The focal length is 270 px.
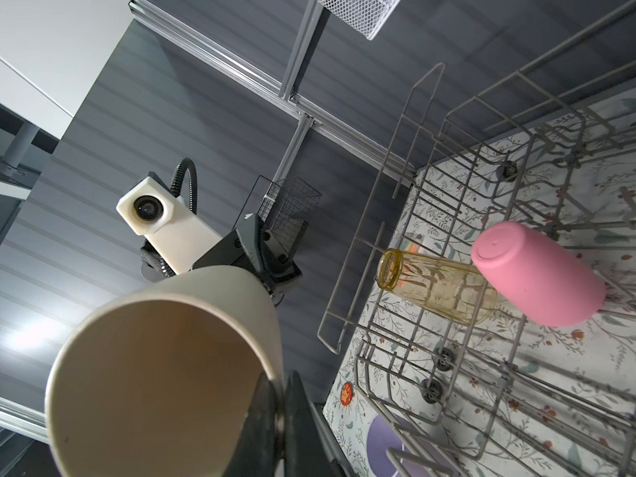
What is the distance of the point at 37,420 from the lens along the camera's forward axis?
0.574 meters

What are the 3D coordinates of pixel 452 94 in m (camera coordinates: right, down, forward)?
(0.277, -0.284, 0.604)

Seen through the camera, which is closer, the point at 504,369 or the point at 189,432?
the point at 189,432

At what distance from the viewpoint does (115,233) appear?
0.647 metres

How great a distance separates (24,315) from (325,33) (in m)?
0.958

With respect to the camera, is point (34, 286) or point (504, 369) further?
point (34, 286)

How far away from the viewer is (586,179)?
0.436m

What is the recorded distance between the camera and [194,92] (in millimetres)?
721

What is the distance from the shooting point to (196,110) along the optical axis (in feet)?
2.370

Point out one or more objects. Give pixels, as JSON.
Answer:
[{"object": "yellow glass", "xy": [435, 289]}]

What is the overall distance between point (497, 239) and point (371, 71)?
1.522 feet

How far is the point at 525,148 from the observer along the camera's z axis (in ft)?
1.806

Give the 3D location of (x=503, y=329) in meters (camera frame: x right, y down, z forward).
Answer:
(0.266, 0.124, 0.439)

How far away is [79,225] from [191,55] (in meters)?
0.545

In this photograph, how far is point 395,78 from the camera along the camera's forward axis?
0.614 metres

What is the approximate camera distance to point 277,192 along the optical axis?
77.8 centimetres

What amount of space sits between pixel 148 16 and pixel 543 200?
0.975 m

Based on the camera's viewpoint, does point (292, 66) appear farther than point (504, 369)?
Yes
